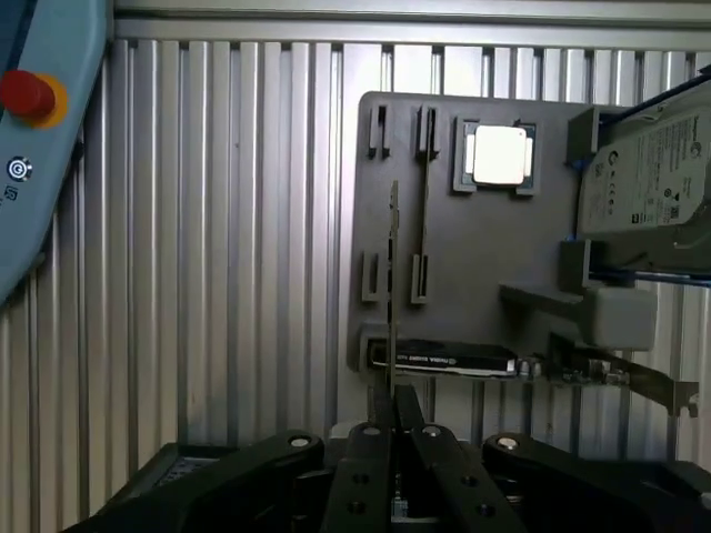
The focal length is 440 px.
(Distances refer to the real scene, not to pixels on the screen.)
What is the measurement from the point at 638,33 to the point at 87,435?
540mm

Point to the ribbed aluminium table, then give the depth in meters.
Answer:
(221, 244), 0.339 meters

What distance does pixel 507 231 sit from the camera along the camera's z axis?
0.338 m

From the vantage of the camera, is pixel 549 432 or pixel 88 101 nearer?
pixel 88 101

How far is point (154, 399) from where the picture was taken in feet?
1.119

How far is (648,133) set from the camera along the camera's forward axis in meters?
0.260

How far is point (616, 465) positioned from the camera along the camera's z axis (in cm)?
33.7

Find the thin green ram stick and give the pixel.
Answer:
(392, 292)

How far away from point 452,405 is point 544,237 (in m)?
0.151

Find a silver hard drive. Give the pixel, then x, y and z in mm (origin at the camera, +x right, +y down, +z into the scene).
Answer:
[650,179], at (175, -55, 256)

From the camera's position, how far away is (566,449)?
34.7cm

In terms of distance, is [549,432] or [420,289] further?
[549,432]

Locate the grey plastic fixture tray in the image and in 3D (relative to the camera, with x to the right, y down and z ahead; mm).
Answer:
(468, 261), at (88, -8, 339)

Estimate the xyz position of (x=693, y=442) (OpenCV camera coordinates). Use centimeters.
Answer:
(27.1, 13.7, 34.6)

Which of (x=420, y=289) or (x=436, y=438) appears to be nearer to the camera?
(x=436, y=438)

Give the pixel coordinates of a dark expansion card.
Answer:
(444, 359)

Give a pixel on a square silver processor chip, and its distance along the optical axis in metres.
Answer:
(499, 152), 0.324 metres

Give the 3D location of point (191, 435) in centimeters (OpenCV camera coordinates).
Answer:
(-12.9, 13.0, 34.3)

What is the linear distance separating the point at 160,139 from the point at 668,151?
13.48 inches

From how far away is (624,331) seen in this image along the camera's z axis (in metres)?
0.203

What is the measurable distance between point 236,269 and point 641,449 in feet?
1.157

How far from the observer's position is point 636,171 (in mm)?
268

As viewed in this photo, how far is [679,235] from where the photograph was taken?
0.232m
